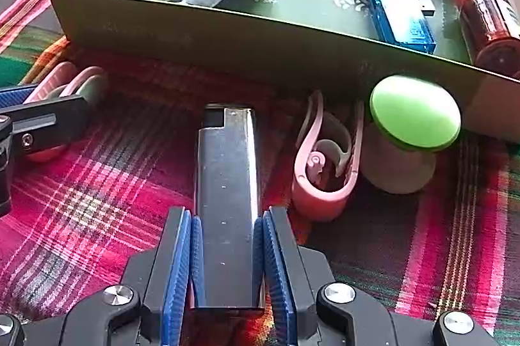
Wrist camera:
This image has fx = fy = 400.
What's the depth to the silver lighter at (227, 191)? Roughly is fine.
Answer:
13 cm
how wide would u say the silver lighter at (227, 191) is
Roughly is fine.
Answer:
2 cm
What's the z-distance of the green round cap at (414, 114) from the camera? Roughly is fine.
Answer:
12 cm
